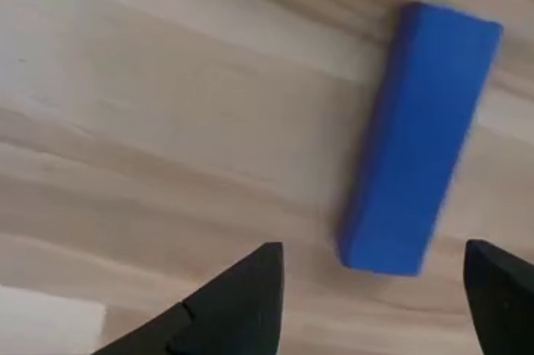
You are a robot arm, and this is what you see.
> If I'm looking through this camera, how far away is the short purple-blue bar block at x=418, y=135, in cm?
13.0 cm
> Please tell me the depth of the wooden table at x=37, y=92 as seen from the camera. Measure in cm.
12.2 cm
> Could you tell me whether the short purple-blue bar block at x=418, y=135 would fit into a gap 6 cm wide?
Yes
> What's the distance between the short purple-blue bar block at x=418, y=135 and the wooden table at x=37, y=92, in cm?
10.2 cm
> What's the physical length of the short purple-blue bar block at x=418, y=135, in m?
0.078 m
